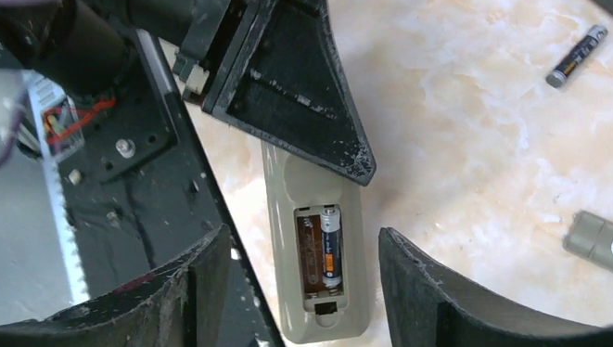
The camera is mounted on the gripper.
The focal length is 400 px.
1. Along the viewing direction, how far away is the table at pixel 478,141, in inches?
The camera is 10 in from the table at pixel 478,141.
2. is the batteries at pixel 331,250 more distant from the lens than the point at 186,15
yes
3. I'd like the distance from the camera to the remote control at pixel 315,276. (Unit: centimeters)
Estimated at 21 cm.
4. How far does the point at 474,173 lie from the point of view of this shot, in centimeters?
Close to 24 cm.
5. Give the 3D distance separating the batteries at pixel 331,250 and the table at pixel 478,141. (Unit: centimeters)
~11 cm
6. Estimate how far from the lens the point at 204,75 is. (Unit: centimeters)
Around 16 cm.
